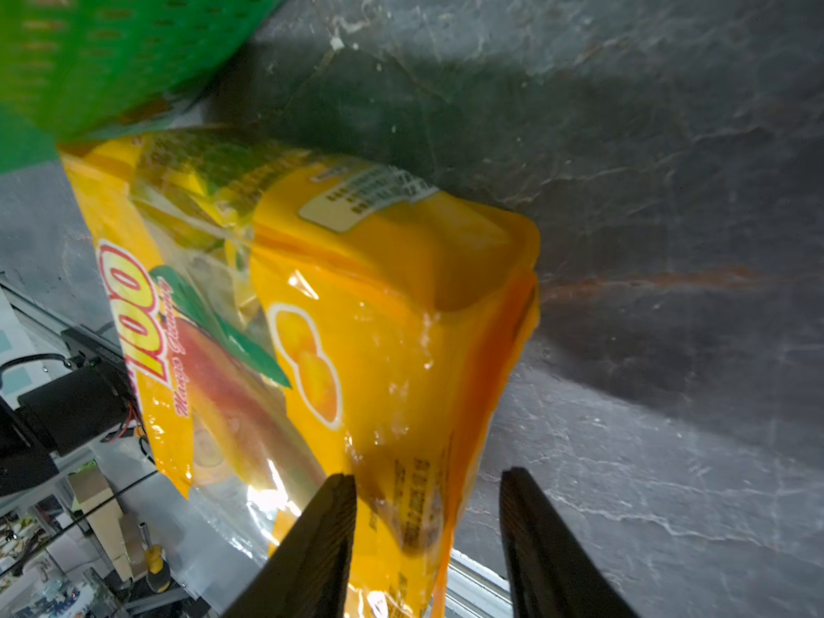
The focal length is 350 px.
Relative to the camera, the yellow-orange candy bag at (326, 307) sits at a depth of 8 centimeters.
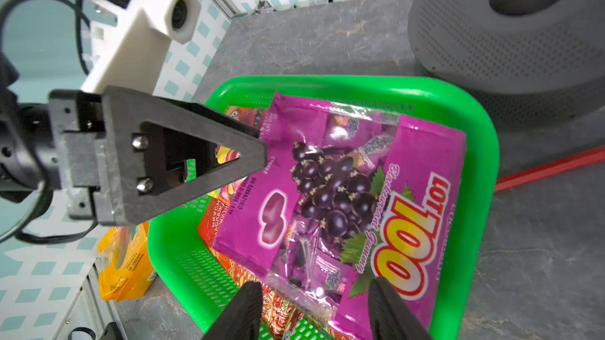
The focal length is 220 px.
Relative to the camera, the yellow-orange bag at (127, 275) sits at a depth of 38 centimeters.
